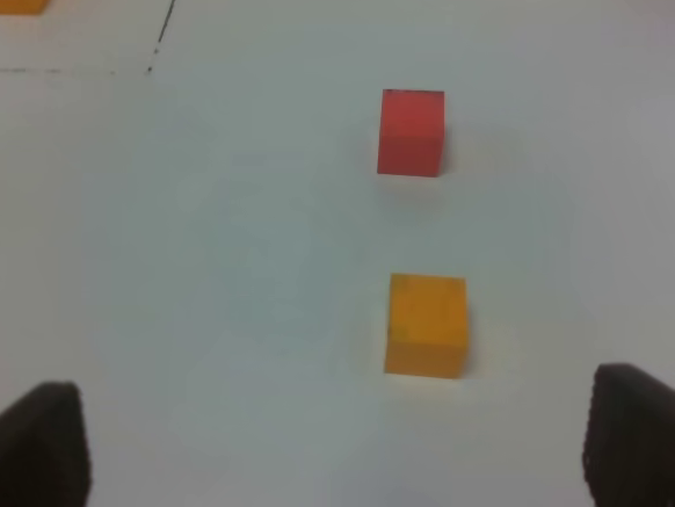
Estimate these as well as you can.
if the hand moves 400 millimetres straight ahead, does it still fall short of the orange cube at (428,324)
Nope
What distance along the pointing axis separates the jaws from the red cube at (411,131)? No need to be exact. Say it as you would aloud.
Three hundred twenty-seven millimetres
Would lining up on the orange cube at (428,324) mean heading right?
Yep
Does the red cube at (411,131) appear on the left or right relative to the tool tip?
Right
